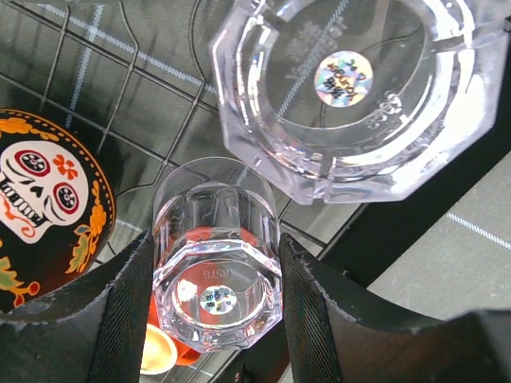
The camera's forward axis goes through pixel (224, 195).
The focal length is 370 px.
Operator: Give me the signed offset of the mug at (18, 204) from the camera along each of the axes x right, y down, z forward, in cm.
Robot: -8.0, 0.4, 14.2
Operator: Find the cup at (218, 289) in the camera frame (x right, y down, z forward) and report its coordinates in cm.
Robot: -0.2, 3.4, 13.4
